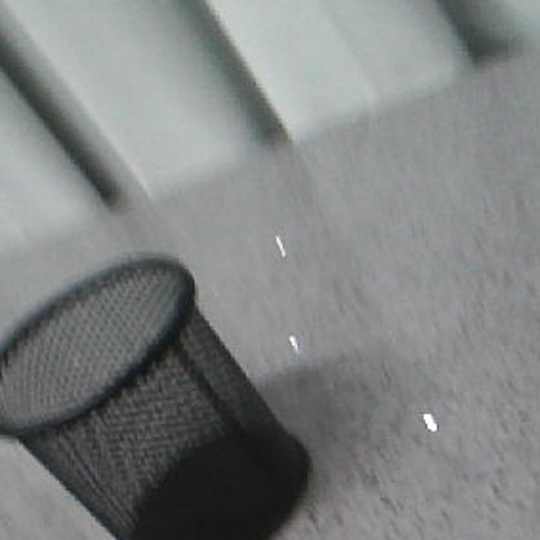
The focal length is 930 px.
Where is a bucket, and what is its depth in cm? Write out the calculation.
Pixel: (142, 424)
Opposite edges: (64, 483), (238, 367)
Span in the image = √((238 - 64)² + (483 - 367)²) = 209 px
True span ≈ 7.4 cm
Distance = focal length × true span / span in the image = 930 × 7.4 / 209 = 32.9 cm
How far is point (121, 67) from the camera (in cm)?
62.2
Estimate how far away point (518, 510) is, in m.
0.31
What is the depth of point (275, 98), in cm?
62.9
